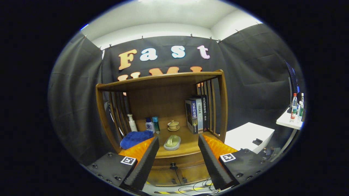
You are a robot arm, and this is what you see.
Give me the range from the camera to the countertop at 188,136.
521mm
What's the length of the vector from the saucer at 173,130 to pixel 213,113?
319mm
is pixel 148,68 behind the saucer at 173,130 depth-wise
yes
